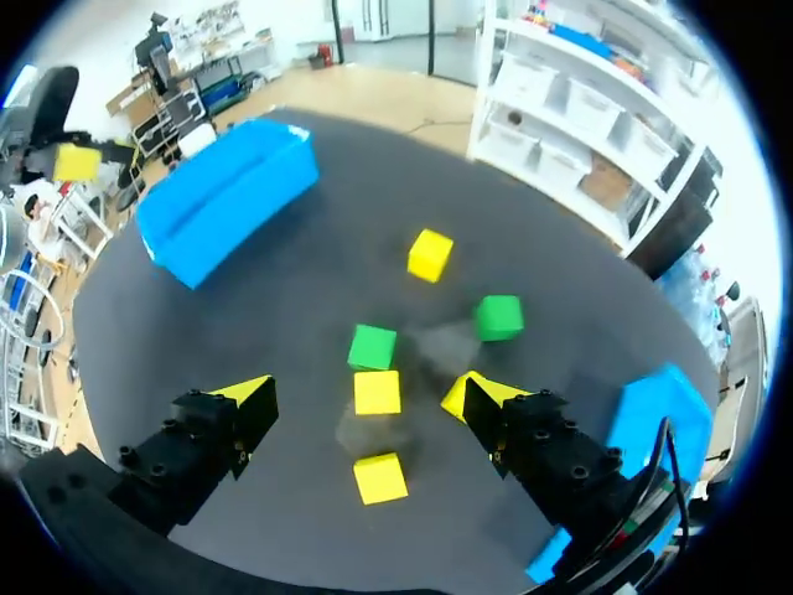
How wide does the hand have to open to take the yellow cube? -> 3.1 cm
